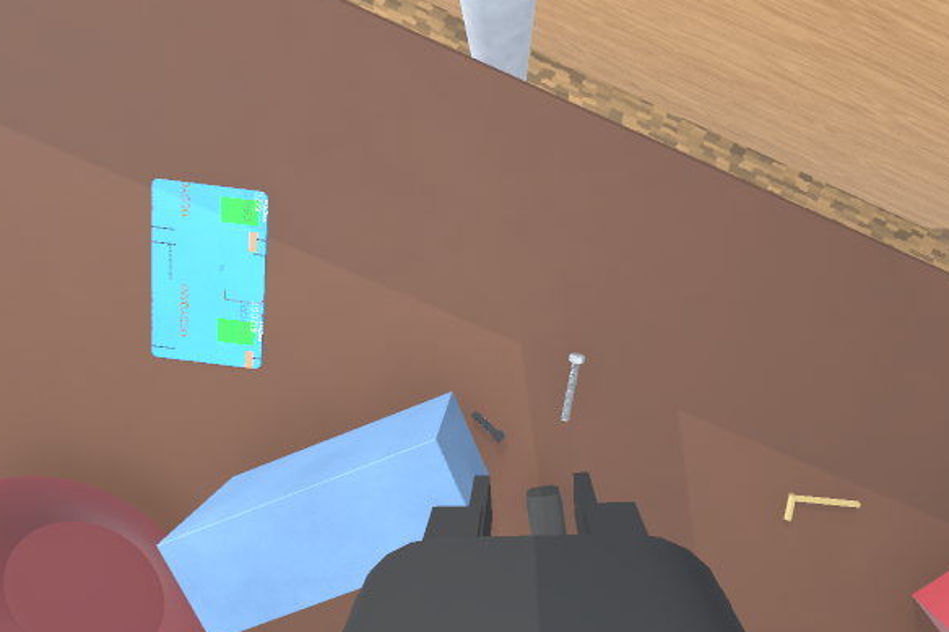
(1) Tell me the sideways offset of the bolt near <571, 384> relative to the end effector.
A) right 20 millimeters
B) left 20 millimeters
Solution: A) right 20 millimeters
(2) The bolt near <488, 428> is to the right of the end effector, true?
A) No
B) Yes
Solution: A) No
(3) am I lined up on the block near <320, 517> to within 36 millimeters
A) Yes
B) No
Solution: B) No
